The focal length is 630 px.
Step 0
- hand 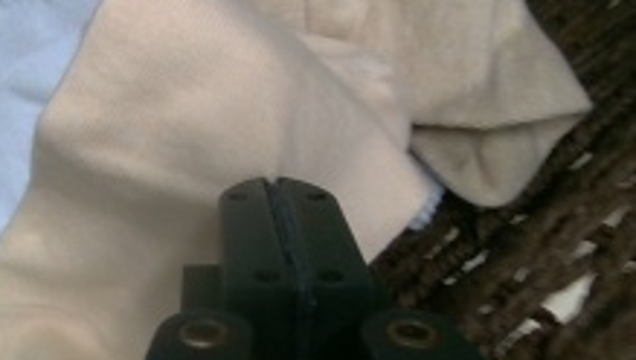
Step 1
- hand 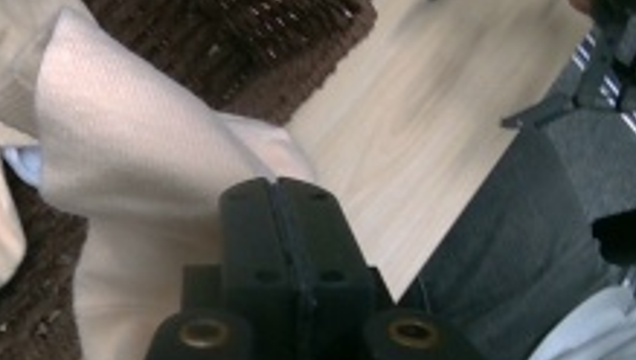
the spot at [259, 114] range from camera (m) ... 0.27
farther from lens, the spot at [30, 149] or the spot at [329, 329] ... spot at [30, 149]
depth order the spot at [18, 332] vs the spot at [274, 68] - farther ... spot at [274, 68]
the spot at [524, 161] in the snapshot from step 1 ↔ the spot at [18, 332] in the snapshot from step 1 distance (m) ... 0.43
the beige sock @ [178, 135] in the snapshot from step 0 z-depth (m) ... 0.13
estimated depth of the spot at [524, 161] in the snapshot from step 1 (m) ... 0.55
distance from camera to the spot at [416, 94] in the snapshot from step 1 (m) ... 0.44
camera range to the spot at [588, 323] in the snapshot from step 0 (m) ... 0.16
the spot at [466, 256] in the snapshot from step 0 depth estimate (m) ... 0.22
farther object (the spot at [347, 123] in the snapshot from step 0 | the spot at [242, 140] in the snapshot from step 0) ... spot at [347, 123] in the snapshot from step 0
